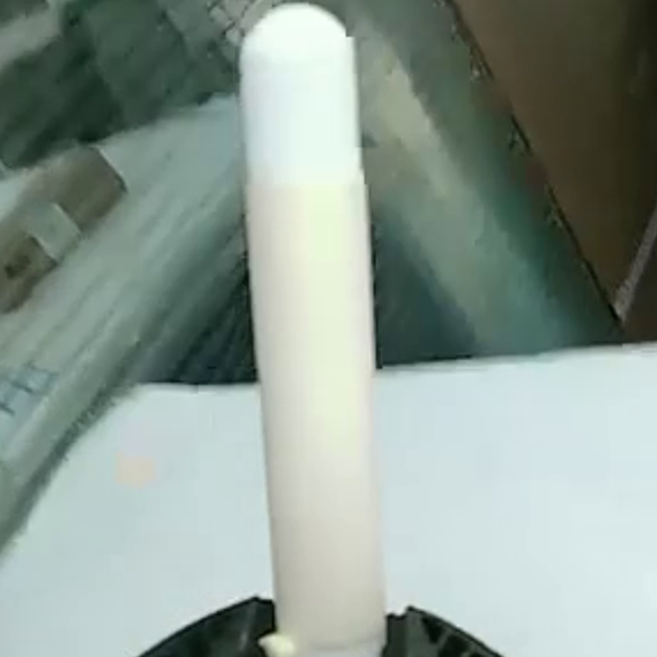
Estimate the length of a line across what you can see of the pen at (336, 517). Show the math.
Real size ≈ 1.3 cm
Edge pixels: (269, 521), (378, 515)
Size in the image = √((378 - 269)² + (521 - 515)²) = 109 px
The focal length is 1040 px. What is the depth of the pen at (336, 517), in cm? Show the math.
Distance = focal length · real size / size in the image = 1040 · 1.3 / 109 = 12.4 cm
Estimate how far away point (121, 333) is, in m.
0.821
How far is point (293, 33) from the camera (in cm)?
11.2
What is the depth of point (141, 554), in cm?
60.4
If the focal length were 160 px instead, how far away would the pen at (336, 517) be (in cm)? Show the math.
Distance = focal length · real size / size in the image = 160 · 1.3 / 109 = 1.9 cm
